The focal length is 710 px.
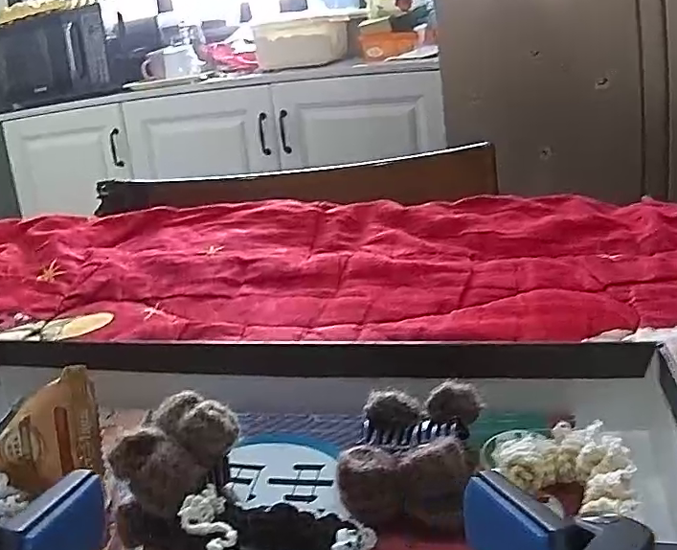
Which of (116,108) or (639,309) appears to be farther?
(116,108)

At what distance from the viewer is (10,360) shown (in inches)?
13.10

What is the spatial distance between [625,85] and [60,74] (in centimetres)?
154.5

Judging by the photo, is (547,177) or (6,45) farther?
(6,45)

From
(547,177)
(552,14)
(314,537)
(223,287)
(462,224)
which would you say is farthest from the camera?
(547,177)

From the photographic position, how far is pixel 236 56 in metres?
1.941

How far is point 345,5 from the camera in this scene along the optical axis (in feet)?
6.444

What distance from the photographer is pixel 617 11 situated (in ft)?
3.964

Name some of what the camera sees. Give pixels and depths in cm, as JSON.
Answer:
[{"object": "shallow black box", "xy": [320, 356], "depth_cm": 29.9}, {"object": "red bear-print quilt", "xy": [387, 270], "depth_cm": 45.6}, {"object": "brown paper pouch", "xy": [53, 436], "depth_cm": 24.9}, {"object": "cream scrunchie", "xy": [575, 466], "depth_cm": 23.0}]

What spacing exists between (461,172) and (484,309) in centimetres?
35.4

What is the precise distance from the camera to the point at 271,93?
1.802 m

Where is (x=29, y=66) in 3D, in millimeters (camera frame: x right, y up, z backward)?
(-932, 647, -1971)

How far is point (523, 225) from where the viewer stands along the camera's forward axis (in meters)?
0.521

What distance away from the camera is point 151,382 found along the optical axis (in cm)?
31.7

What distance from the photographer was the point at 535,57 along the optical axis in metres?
1.282

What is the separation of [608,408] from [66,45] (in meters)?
1.993

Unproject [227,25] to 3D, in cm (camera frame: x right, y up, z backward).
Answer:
(-33.9, 78.5, -212.9)

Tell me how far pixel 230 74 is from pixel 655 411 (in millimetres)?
1783
